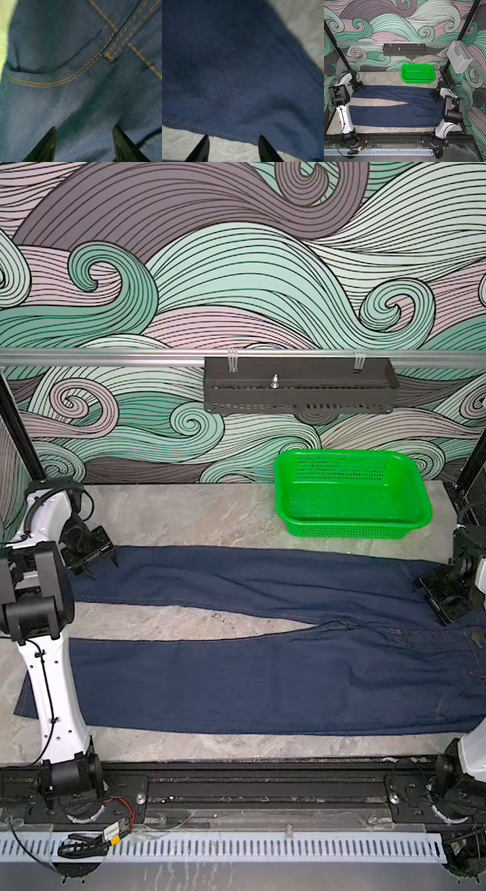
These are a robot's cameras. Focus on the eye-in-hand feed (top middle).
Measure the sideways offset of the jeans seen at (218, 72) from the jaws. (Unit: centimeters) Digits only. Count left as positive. +1.5
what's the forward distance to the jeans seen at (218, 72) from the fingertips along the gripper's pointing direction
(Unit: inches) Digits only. 1.2
